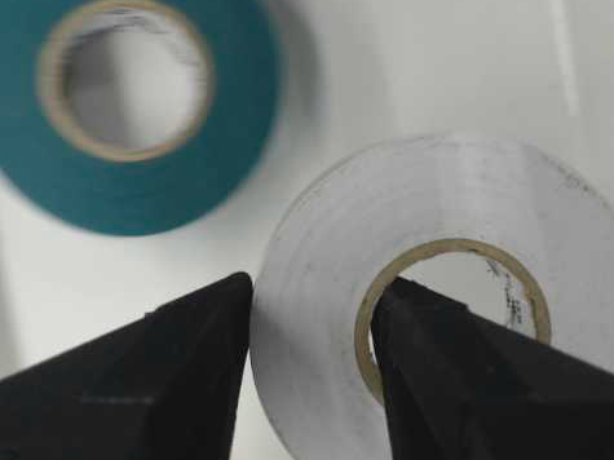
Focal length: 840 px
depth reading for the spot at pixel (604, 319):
0.157m
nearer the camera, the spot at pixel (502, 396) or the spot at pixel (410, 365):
the spot at pixel (502, 396)
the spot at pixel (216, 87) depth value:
0.199m
